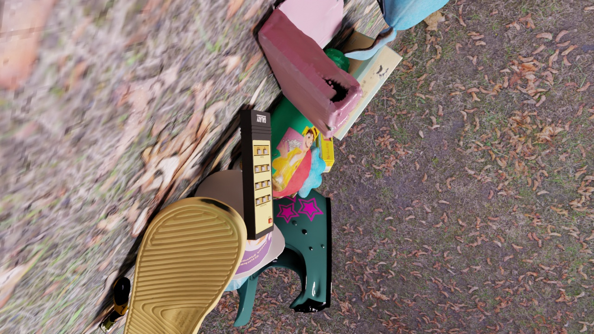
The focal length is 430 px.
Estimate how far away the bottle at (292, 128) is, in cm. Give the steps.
Edge pixels: (325, 49), (301, 197)
Real span parallel to the image plane ≈ 20.2 cm
Span in pixels = √((325 - 301)² + (197 - 49)²) = 150 px
Distance from the camera = focal length · real span / span in pixels = 430 · 20.2 / 150 = 57.9 cm
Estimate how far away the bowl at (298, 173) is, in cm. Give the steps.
Edge pixels: (311, 157), (272, 196)
Real span parallel to the image plane ≈ 9.7 cm
Span in pixels = √((311 - 272)² + (196 - 157)²) = 55 px
Distance from the camera = focal length · real span / span in pixels = 430 · 9.7 / 55 = 75.8 cm
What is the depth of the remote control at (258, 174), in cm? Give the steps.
Edge pixels: (255, 110), (258, 238)
Real span parallel to the image plane ≈ 13.8 cm
Span in pixels = √((258 - 255)² + (238 - 110)²) = 128 px
Distance from the camera = focal length · real span / span in pixels = 430 · 13.8 / 128 = 46.4 cm
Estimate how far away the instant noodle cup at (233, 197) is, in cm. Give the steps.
Edge pixels: (217, 171), (262, 267)
Real span parallel to the image plane ≈ 13.4 cm
Span in pixels = √((262 - 217)² + (267 - 171)²) = 106 px
Distance from the camera = focal length · real span / span in pixels = 430 · 13.4 / 106 = 54.4 cm
